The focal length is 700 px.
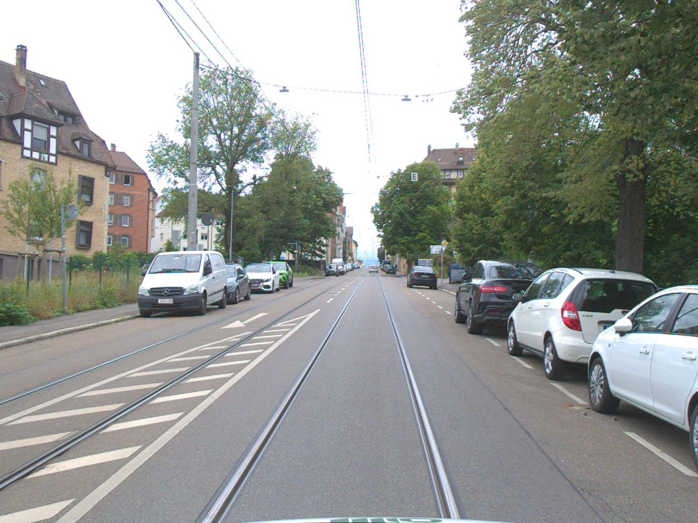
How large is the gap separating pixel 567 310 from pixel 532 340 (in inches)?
61.4

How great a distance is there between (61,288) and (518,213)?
1636cm

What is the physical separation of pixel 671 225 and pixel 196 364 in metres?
23.2

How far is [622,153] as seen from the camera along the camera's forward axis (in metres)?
18.1

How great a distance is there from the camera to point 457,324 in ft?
59.7

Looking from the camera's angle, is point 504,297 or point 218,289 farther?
point 218,289

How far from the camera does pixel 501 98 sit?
58.4ft

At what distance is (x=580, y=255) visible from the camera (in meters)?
26.4

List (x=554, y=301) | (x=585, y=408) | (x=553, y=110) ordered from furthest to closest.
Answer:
(x=553, y=110)
(x=554, y=301)
(x=585, y=408)

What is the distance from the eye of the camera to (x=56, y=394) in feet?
26.3

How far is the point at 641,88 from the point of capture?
39.0ft

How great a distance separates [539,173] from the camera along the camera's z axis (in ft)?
101

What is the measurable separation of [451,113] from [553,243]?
12.9 m

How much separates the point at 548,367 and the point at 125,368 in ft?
20.3

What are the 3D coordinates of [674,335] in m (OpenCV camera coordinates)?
(2.95, 0.64, 6.38)

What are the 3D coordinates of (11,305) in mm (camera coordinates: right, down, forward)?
(-7970, 992, 16615)

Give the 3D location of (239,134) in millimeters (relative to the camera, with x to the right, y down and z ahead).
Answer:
(-10721, -11845, 68939)

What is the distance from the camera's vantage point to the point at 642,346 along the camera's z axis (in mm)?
6970

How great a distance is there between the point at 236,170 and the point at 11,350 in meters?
56.5

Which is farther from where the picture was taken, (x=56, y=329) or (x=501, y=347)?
(x=56, y=329)

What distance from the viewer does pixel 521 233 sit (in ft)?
89.6

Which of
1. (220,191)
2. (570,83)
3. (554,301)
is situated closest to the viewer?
(554,301)
